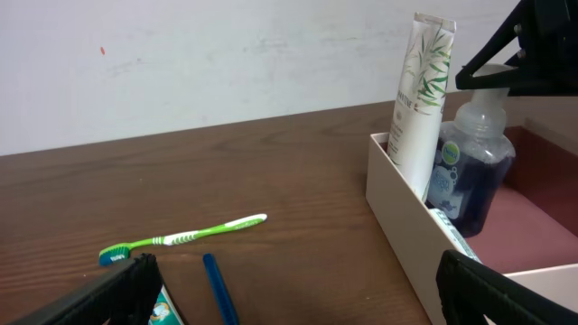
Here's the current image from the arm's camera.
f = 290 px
**How far does the toothbrush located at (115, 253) sit from the gripper fingertips, in millimeters?**
297 mm

**Would a 400 mm advance of the TCP along its approach vector fall short of the white plastic tube located at (414, 131)?**
no

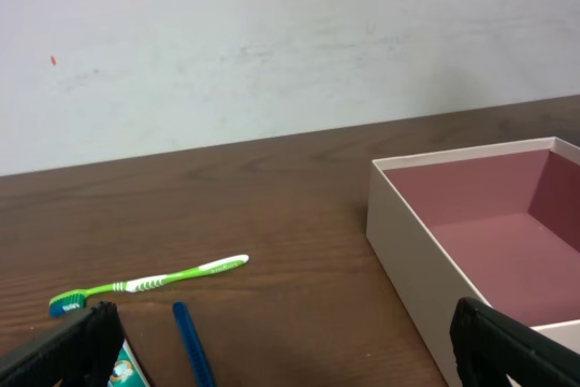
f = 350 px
**How far does the toothbrush sit from the gripper fingertips, in millimeters?**
296 mm

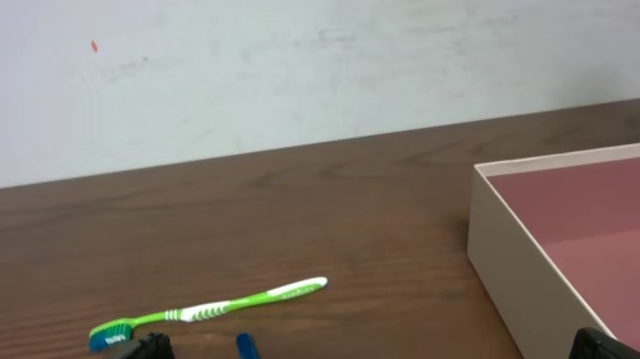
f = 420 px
**How far does the toothbrush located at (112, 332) sit from the gripper fingertips, in millimeters?**
296 mm

